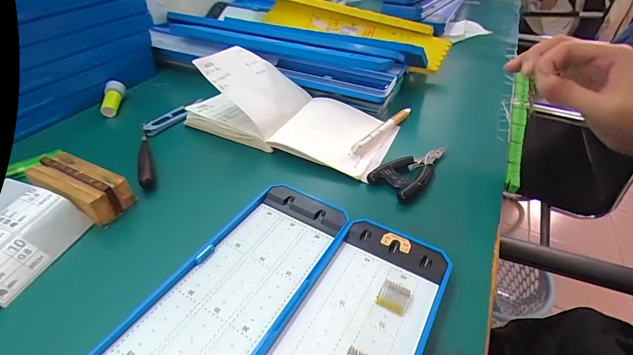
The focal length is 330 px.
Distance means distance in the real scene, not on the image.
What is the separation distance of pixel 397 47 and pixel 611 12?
1560mm

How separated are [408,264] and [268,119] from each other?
22.3 cm

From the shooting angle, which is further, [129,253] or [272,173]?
[272,173]

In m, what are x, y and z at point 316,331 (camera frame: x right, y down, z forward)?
(0.000, 0.105, 0.227)

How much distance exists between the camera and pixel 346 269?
0.871ft

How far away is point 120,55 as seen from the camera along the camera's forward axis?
48.6cm

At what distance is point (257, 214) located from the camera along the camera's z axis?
0.31 meters

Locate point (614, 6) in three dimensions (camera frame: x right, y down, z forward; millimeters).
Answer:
(1261, -723, 1413)

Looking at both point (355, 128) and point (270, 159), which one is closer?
point (270, 159)

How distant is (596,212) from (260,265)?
36.71 inches

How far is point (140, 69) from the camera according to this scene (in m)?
0.52

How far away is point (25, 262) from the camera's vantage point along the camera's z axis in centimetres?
25.6

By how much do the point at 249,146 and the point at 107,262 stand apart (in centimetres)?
18.7

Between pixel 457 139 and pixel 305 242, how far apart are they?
33.9 cm

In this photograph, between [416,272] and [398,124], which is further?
[398,124]

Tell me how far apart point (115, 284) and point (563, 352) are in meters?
0.41

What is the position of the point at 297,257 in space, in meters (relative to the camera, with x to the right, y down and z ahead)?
(-0.015, 0.066, 0.274)

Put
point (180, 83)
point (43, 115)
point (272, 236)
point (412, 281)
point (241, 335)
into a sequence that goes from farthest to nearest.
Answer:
point (180, 83) > point (43, 115) > point (272, 236) > point (412, 281) > point (241, 335)

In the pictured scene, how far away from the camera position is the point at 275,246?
0.929 ft

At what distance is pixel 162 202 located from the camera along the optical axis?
13.61 inches

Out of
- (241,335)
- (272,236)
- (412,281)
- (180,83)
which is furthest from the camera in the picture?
(180,83)

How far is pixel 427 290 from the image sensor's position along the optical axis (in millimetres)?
251

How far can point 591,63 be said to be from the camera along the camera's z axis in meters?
0.27
